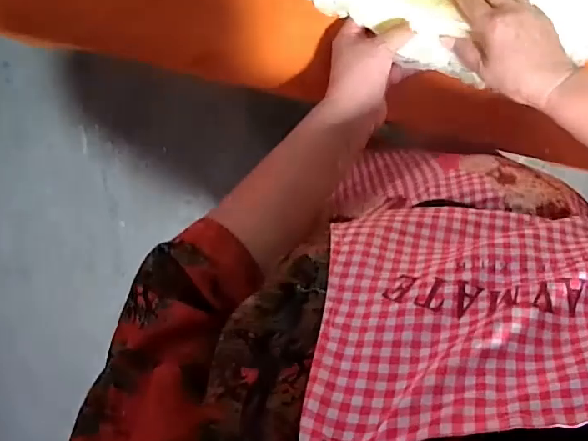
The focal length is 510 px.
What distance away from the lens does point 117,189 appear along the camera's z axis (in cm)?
133.1

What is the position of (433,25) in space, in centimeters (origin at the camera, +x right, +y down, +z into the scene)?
(12.8, -18.5, 44.7)

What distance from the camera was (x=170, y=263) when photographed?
0.38 metres

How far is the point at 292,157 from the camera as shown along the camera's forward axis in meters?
0.42

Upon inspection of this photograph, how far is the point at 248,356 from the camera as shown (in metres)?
0.26

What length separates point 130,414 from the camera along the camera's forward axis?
27.4 centimetres

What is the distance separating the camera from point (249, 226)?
0.42 meters

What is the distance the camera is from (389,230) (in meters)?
0.31

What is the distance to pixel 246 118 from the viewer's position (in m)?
1.19

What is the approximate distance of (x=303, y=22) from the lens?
0.49m
